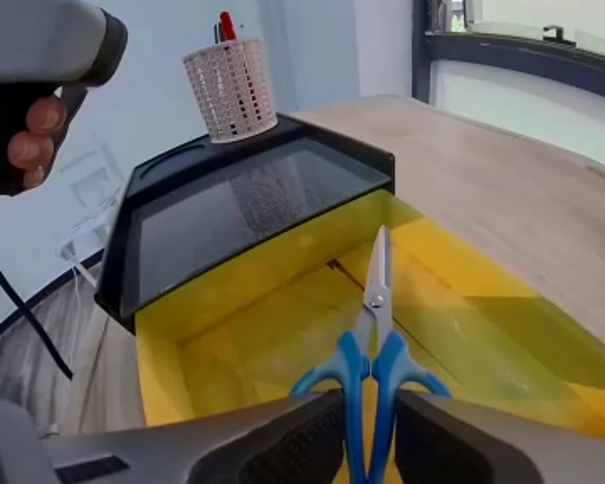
Are the camera and the point at [481, 69] less than 41cm apart? Write 1 for yes and 0 for no. Answer: 0
I'd like to know how much farther the point at [362, 190] is than the handles at [353, 402] from where the camera is. Reply in plain English. Answer: Roughly 7.5cm.
Find the depth of the point at [510, 68]. Reply in plain English. Answer: Somewhere near 53.1cm.
Please tell me the depth of the point at [410, 59] as seen from the camera. Reply in plain English. Answer: It's roughly 82.0cm from the lens.
Please tell me the depth of the point at [155, 158] as seen from the camera. Reply in plain English. Answer: Approximately 31.3cm.
Report the depth value at the point at [177, 108]. Reply in plain English. Answer: Approximately 147.9cm.
Tell me the distance from the camera to the point at [536, 414]. Reply in plain English. Answer: About 8.1cm.
